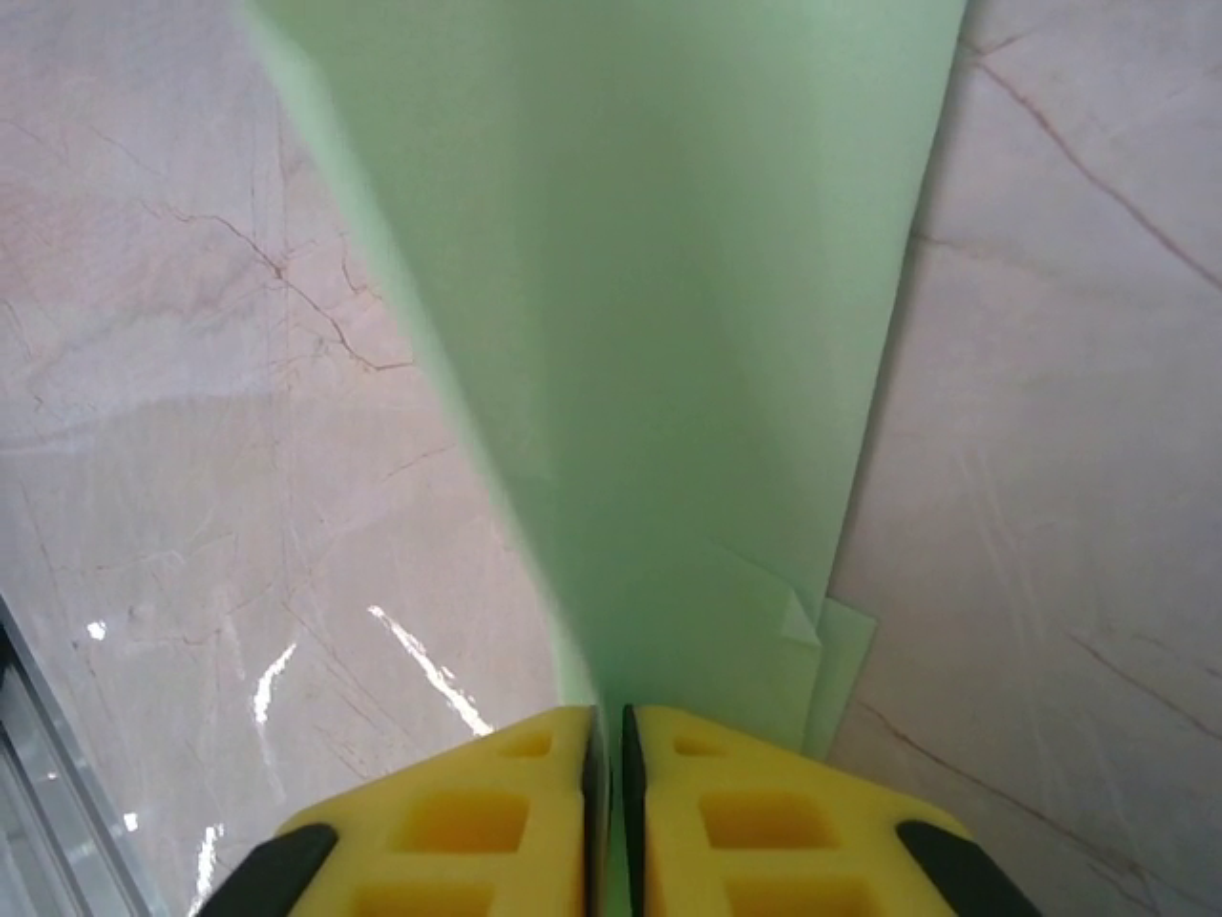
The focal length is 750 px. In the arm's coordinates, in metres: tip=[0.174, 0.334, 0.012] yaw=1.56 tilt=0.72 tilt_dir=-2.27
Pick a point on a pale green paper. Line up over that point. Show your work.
Pale green paper: at (631, 211)
Spot straight below the gripper: (633, 732)
Error right in the image ≈ 0.003 m
Error up in the image ≈ 0.065 m
Image right, in the arm's axes = (cos(yaw), sin(yaw)) = (cos(1.56), sin(1.56)) = (0.011, 1.000)
Image up, in the arm's axes = (-sin(yaw), cos(yaw)) = (-1.000, 0.011)
Move = error right · image right + error up · image up = 0.003 · (0.011, 1.000) + 0.065 · (-1.000, 0.011) = (-0.065, 0.004) m
New position = tip + move = (0.174, 0.334) + (-0.065, 0.004) = (0.109, 0.338) m
Length of the move = √((-0.065)² + 0.004²) = 0.065 m
Lined up to begin with (within 0.02 m)? 0.065 ≥ 0.02, so no
